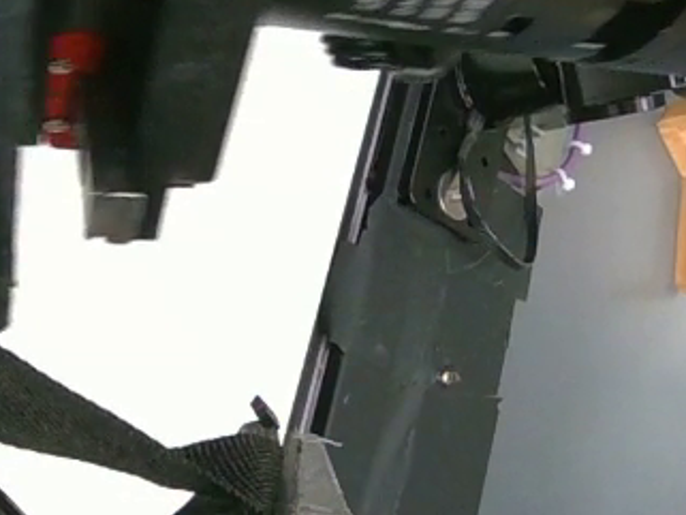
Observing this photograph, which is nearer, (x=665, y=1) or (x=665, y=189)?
(x=665, y=1)

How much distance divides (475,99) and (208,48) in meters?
0.47

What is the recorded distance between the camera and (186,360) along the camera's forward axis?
42.3cm

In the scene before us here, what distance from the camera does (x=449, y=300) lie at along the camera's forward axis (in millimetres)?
551

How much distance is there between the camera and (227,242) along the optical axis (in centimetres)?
44.5

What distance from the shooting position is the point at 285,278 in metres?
0.47

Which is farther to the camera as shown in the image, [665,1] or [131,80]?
[665,1]

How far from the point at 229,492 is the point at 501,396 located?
48.8 centimetres

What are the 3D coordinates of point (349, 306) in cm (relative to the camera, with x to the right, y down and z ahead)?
(0.3, 2.7, 49.5)

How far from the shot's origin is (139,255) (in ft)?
1.35

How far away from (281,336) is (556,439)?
248mm

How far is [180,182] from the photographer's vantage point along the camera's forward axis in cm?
11.8

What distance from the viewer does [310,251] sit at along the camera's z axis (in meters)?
0.48

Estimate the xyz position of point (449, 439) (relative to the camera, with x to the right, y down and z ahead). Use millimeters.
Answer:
(63, 108, 543)

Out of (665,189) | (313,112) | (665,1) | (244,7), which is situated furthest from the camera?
(665,189)

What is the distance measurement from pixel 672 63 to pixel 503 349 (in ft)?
1.49

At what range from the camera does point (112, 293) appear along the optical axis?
1.311 feet

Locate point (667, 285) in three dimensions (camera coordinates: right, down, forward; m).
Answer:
(0.254, 0.023, 0.732)

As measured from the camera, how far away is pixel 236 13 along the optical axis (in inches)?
3.98

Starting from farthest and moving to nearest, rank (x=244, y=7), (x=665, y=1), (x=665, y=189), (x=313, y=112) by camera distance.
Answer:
(x=665, y=189) > (x=313, y=112) > (x=665, y=1) > (x=244, y=7)

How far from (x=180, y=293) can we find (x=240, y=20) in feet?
1.08

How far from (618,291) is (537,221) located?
0.11 m

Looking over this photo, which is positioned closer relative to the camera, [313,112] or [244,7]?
[244,7]
